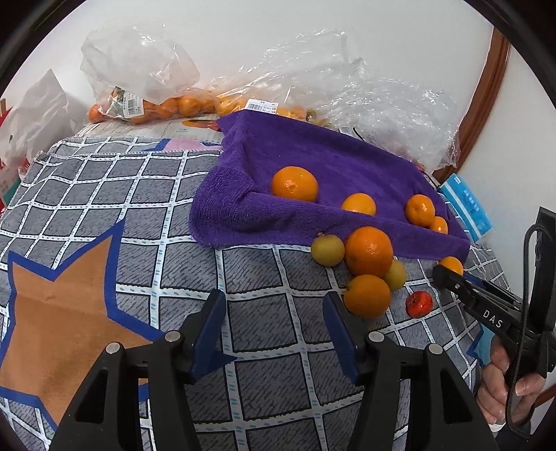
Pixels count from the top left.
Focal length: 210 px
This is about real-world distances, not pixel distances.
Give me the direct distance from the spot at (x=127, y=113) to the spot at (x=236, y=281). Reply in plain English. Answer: As the crow flies, the spot at (x=127, y=113) to the spot at (x=236, y=281) is 29.3 centimeters.
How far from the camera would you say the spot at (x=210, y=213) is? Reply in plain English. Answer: The camera is separated from the spot at (x=210, y=213) by 12.6 centimeters.
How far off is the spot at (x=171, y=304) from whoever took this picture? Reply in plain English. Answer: The camera sees the spot at (x=171, y=304) at a depth of 10.7 centimeters.
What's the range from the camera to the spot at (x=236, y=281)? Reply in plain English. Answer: From the viewpoint of this photo, the spot at (x=236, y=281) is 13.0 centimeters away.
